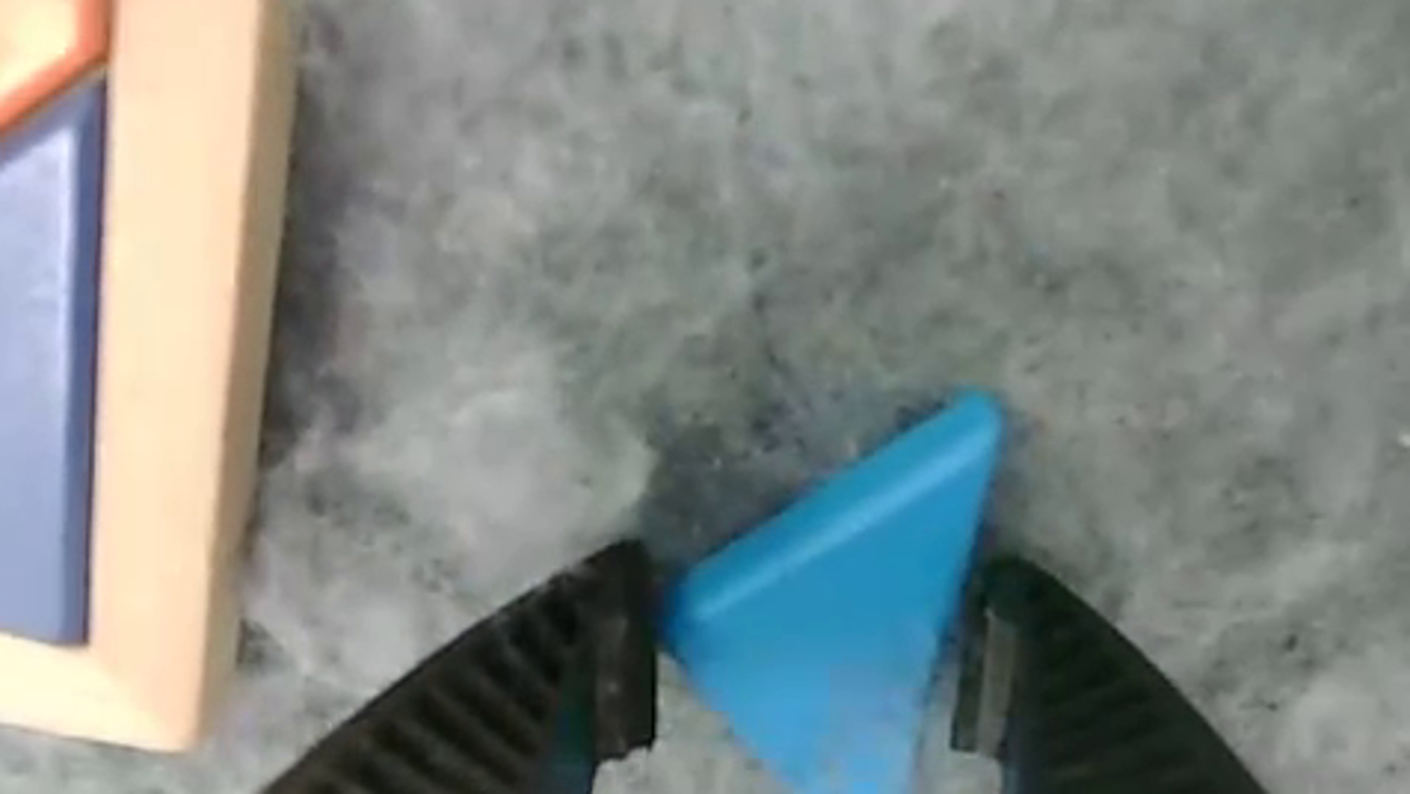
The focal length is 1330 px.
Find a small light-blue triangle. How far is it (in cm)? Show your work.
Location: (836, 605)
Opposite edges: (684, 574), (945, 643)
Apparent span = √((945 - 684)² + (643 - 574)²) = 270 px
Physical span ≈ 2.3 cm
Distance from the camera = focal length × physical span / apparent span = 1330 × 2.3 / 270 = 11.3 cm
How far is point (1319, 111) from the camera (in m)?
0.099
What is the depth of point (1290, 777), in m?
0.126
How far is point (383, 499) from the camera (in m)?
0.115
